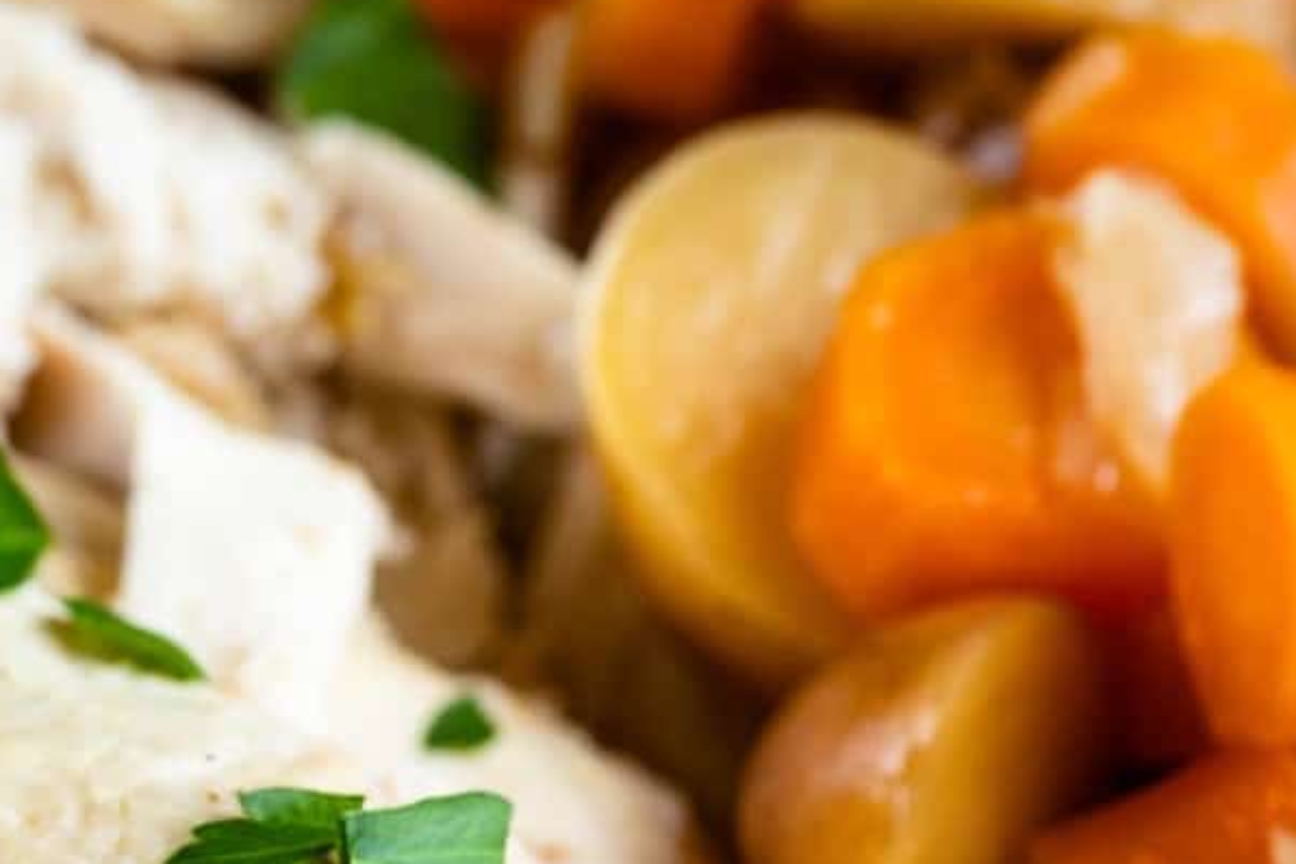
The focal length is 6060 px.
In the real world, how wide is the sliced carrot seen at x=969, y=435, in millimetres?
25 mm
The baby potato seen at x=739, y=357 length?
A: 60 mm
B: 25 mm
C: 39 mm
D: 17 mm
C
what depth is the green herb garnish seen at x=376, y=858 at
A: 200 mm
B: 375 mm
B
